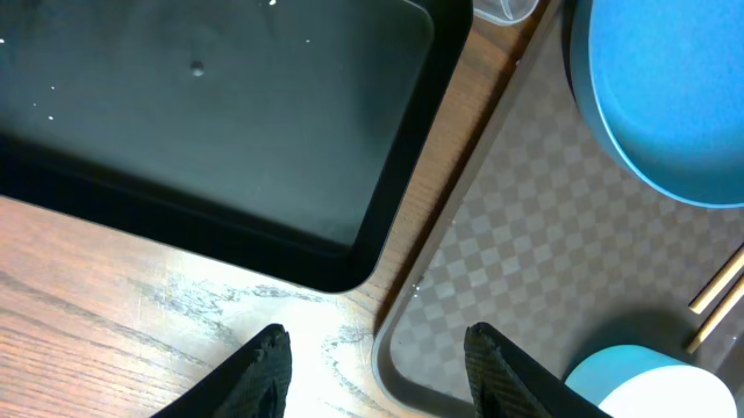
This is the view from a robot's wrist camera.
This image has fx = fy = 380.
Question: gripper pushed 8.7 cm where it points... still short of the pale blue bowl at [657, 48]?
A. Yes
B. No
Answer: A

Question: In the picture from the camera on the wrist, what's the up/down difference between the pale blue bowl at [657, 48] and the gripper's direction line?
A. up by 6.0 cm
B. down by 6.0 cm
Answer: A

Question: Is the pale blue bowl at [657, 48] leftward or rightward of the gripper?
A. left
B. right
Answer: B

